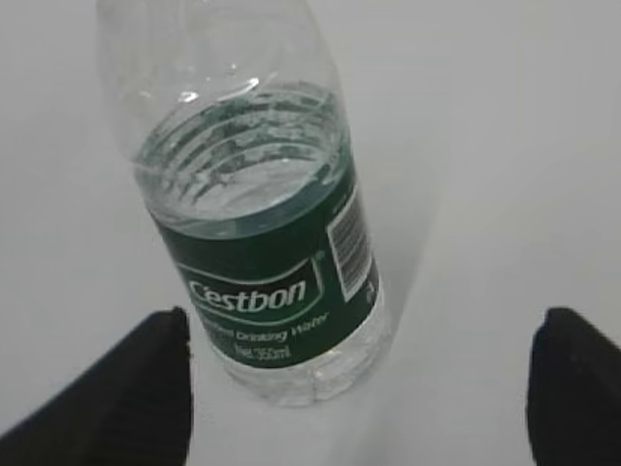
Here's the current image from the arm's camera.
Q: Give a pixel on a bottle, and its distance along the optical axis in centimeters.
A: (253, 196), 18.2 centimeters
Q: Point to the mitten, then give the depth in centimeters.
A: The camera can't see the mitten from here.
